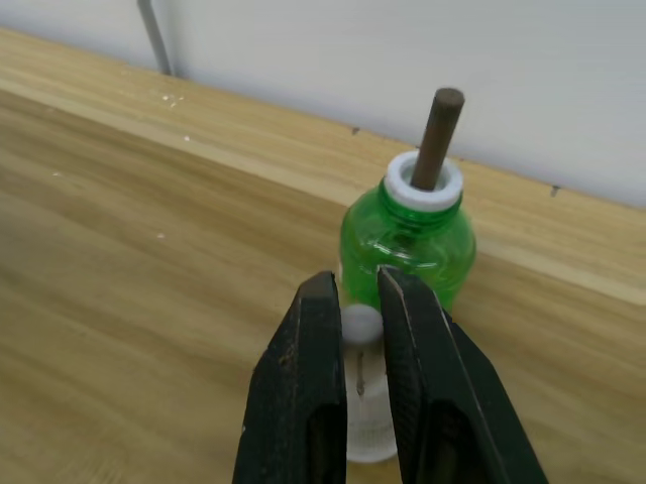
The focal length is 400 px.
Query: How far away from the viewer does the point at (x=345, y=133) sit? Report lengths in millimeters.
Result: 203 mm
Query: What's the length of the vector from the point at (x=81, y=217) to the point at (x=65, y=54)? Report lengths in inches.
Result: 5.6 in
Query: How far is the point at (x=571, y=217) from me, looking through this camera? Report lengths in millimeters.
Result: 180 mm
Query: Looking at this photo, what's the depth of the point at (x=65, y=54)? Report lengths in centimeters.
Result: 24.6 cm
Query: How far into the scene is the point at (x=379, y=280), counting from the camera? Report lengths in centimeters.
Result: 6.4 cm
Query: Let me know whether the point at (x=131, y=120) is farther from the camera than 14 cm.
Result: Yes
